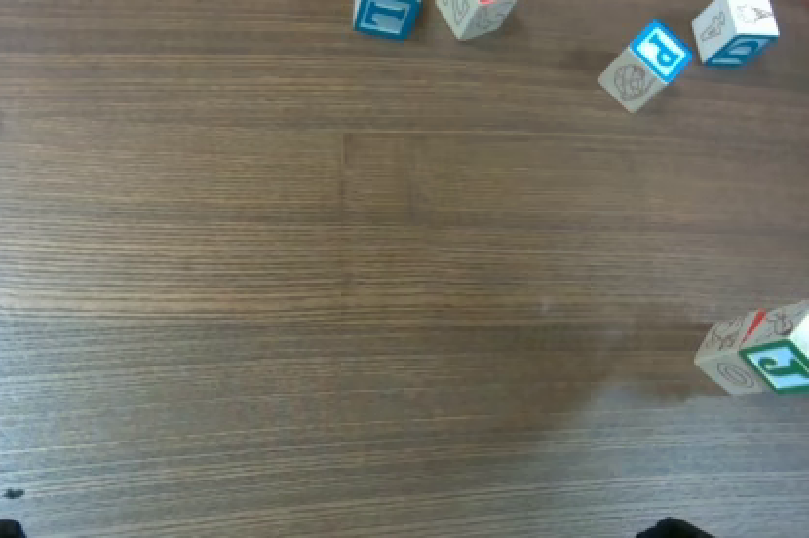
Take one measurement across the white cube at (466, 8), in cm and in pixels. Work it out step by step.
Real size ≈ 4.0 cm
Edge pixels: (439, 8), (511, 8)
Apparent size = 511 - 439 = 72 px
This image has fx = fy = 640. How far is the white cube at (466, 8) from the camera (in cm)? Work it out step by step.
Distance from the camera = focal length * real size / apparent size = 640 * 4.0 / 72 = 35.6 cm
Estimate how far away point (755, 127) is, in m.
0.384
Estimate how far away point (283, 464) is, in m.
0.282
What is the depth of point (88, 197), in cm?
29.5
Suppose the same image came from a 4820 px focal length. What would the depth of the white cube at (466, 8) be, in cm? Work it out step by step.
Distance from the camera = focal length * real size / apparent size = 4820 * 4.0 / 72 = 267.8 cm
